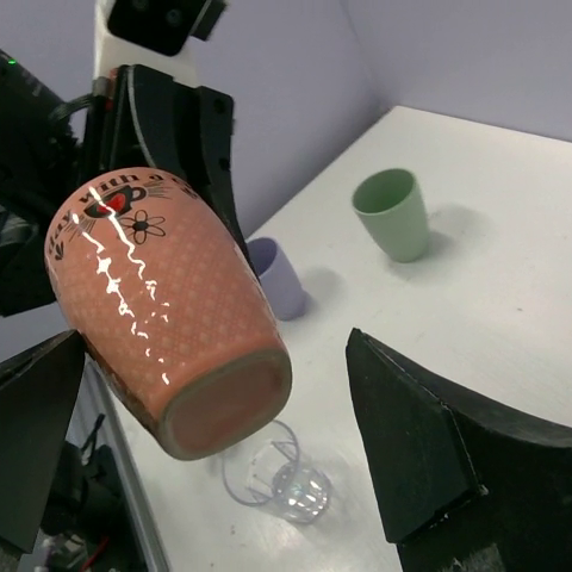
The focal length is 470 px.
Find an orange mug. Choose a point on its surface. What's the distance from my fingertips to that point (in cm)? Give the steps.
Where the fingertips would meet: pixel (213, 341), depth ~ 14.9 cm
Orange mug: pixel (150, 274), depth ~ 13.8 cm
Forward = object depth - fingertip depth = 13.8 - 14.9 = -1.1 cm
Right of the fingertips ~ -1.8 cm
Down from the fingertips ~ -2.1 cm
Total distance = sqrt(forward**2 + right**2 + down**2) = sqrt((-1.1)**2 + (-1.8)**2 + (-2.1)**2) = 3.0 cm
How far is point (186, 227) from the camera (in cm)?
15.1
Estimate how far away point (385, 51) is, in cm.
75.5
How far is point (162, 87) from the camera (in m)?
0.222
